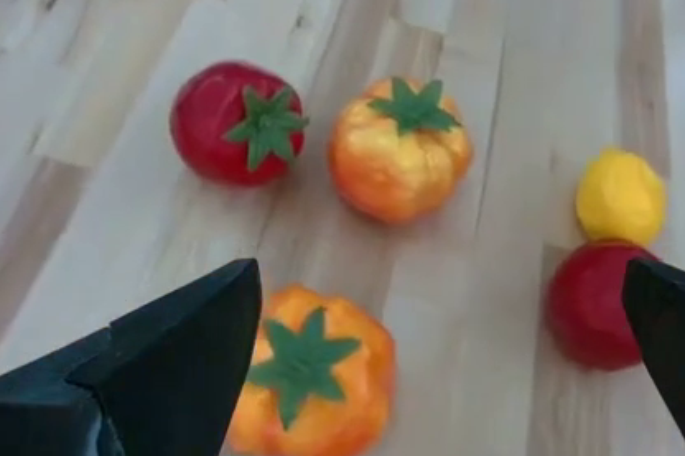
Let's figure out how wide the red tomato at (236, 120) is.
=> 2.6 inches
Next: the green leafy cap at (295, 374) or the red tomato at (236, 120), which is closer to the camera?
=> the green leafy cap
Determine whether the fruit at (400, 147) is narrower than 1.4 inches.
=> no
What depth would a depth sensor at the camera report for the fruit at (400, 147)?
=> 10.5 inches
